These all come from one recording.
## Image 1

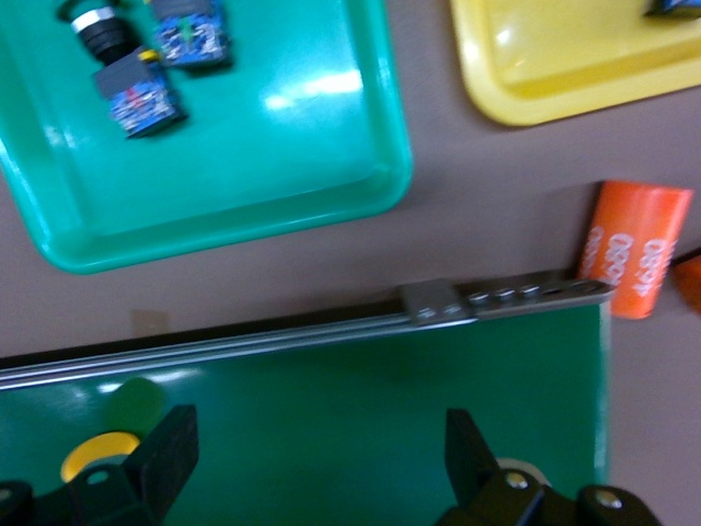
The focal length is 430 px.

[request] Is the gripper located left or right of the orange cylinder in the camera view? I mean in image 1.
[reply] left
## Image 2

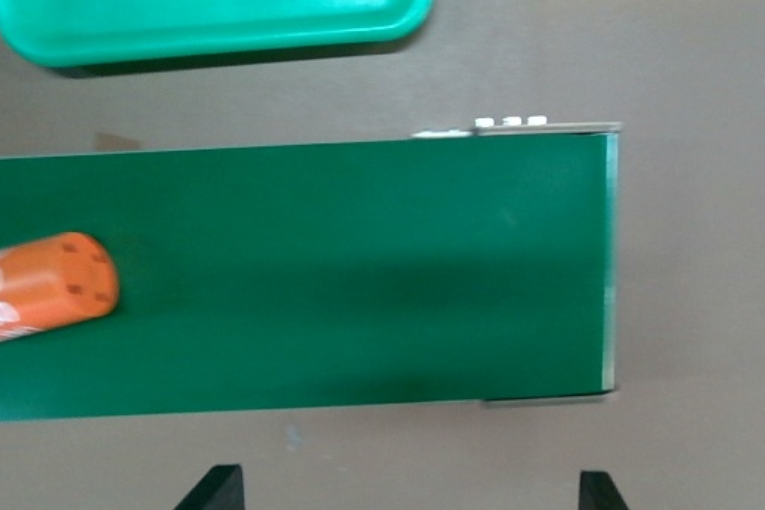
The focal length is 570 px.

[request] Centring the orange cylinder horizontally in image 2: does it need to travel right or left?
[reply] right
